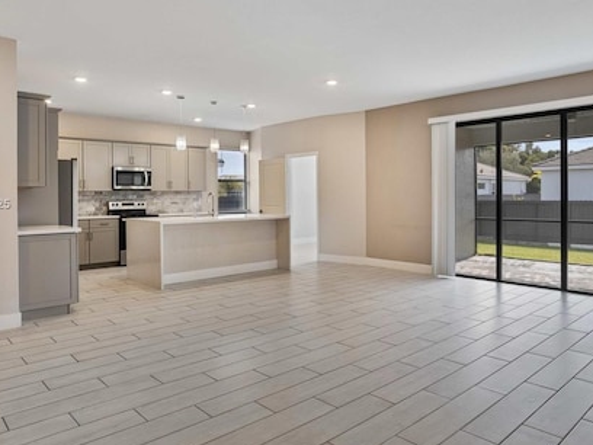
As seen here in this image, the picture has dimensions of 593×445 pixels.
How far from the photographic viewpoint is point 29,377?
3.12 meters

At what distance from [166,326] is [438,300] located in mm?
3212

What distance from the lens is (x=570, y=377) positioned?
3165mm

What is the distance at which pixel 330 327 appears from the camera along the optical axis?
427 centimetres

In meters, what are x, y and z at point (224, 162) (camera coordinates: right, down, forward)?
(-1.72, -1.45, 10.26)

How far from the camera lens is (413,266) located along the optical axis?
7365 millimetres

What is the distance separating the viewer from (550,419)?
258 centimetres

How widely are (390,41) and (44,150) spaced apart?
4014 mm

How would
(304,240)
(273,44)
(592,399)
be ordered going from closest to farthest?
(592,399), (273,44), (304,240)

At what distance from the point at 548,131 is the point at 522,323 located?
3.01 m

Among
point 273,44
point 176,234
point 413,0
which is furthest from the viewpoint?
point 176,234

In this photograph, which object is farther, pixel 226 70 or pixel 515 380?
pixel 226 70

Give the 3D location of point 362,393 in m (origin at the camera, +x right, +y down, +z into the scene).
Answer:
(0.43, 1.10, 2.88)

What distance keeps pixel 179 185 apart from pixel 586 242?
7290 millimetres

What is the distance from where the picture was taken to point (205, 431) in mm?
2418

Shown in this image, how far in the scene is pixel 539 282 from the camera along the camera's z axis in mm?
6346

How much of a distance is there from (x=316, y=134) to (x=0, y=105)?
5711mm

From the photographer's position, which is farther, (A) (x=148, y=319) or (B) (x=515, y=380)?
(A) (x=148, y=319)

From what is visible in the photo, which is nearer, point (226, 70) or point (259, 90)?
point (226, 70)

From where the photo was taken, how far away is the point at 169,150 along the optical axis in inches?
356

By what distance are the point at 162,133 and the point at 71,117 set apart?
175cm

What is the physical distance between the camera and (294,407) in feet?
8.78

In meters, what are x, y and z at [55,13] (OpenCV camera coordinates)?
(-2.05, -1.78, 3.59)
